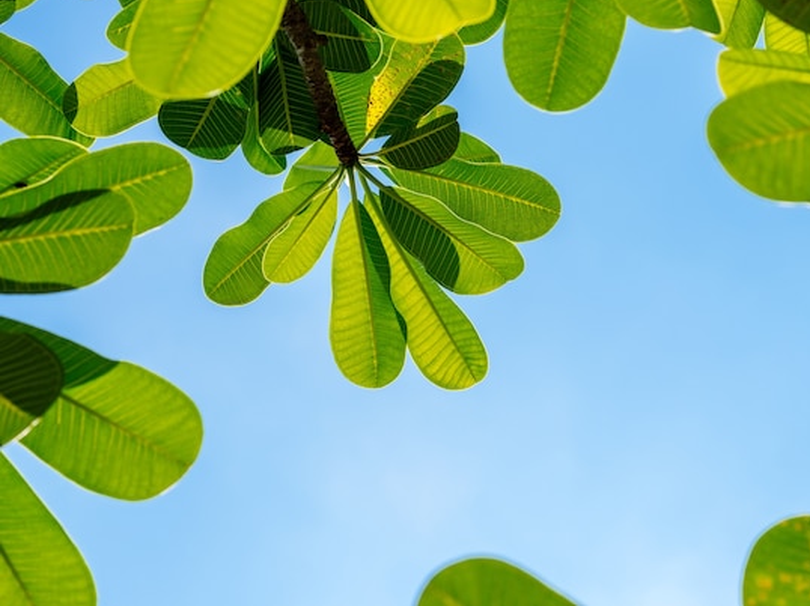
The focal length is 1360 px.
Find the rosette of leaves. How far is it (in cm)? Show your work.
Location: (386, 188)
Edges: (268, 50), (485, 372)
Size in the image = √((485 − 268)² + (372 − 50)²) = 388 px
Physical size ≈ 46.0 cm
Depth = focal length × physical size ÷ size in the image = 1360 × 46.0 ÷ 388 = 161.2 cm
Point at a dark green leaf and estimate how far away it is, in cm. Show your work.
Location: (423, 142)
Edges: (387, 160), (456, 124)
Size in the image = √((456 − 387)² + (160 − 124)²) = 78 px
Physical size ≈ 8.9 cm
Depth = focal length × physical size ÷ size in the image = 1360 × 8.9 ÷ 78 = 155.2 cm
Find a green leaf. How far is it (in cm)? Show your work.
Location: (431, 319)
Edges: (368, 193), (468, 387)
Size in the image = √((468 − 368)² + (387 − 193)²) = 218 px
Physical size ≈ 25.9 cm
Depth = focal length × physical size ÷ size in the image = 1360 × 25.9 ÷ 218 = 161.6 cm
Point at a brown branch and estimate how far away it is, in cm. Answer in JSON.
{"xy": [318, 80], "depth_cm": 144.3}
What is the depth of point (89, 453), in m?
1.166
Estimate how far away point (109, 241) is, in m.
1.149
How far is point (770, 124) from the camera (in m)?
1.046
